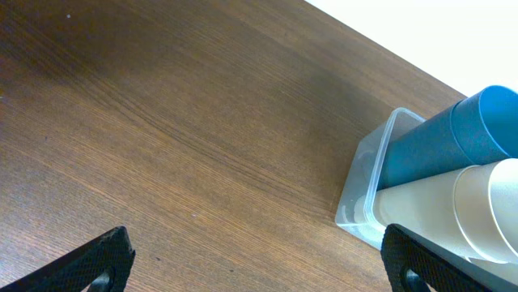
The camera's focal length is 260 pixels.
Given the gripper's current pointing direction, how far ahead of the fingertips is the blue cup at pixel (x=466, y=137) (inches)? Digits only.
6.8
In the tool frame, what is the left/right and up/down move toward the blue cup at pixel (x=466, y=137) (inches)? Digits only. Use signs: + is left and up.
[-8.4, -1.5]
